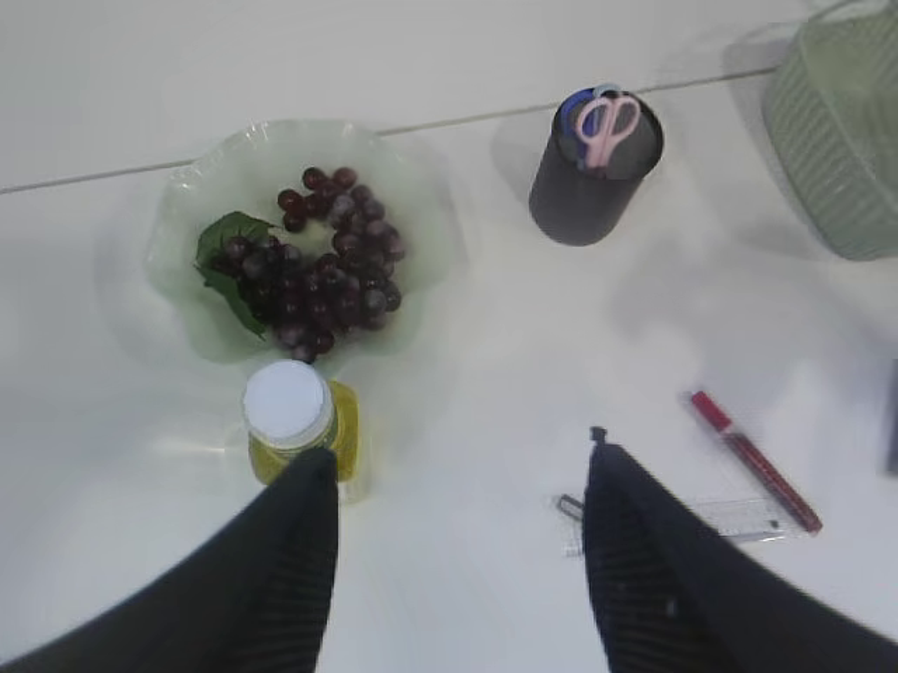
the bottle at (296,412) along-axis offset from the fingertips: 7.0 in
the bottle at (296,412) left-right offset from the jaws: Left 2.9 in
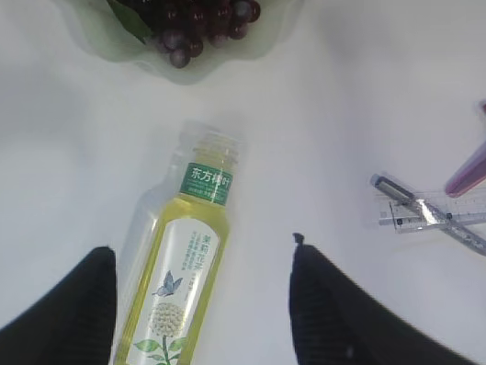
the bottle at (176,303) along-axis offset from the fingertips: 7.2 in
the bottle at (176,303) left-right offset from the jaws: Left 0.7 in
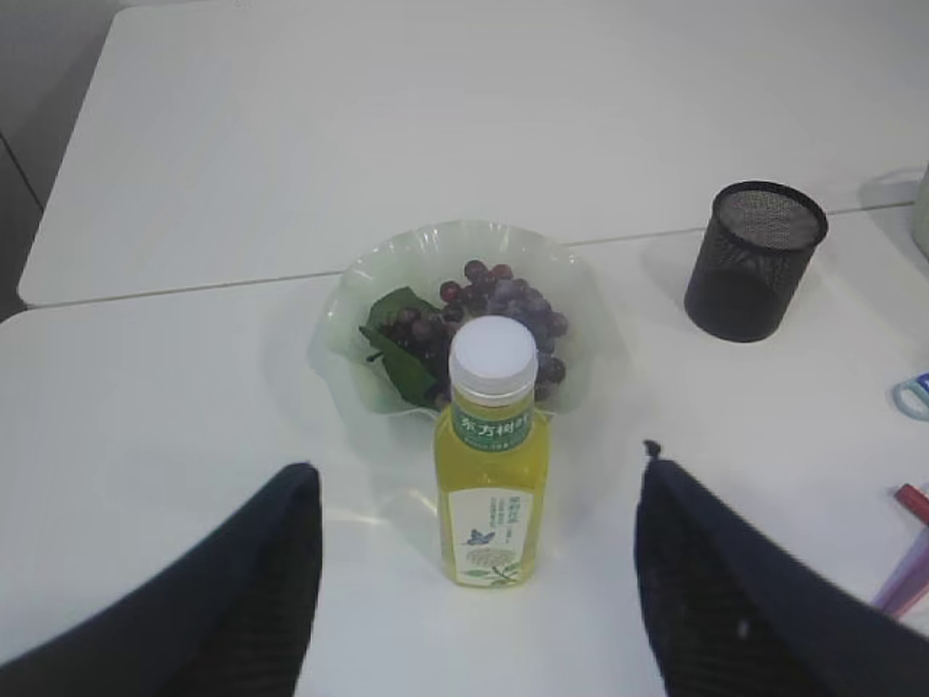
the bottle at (492,452) along-axis offset from the fingertips: 7.9 in
the bottle at (492,452) left-right offset from the jaws: Right 0.4 in
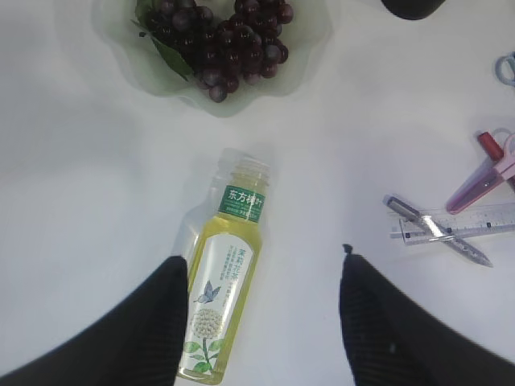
the bottle along-axis offset from the fingertips: 7.3 in
the bottle left-right offset from the jaws: Left 1.3 in
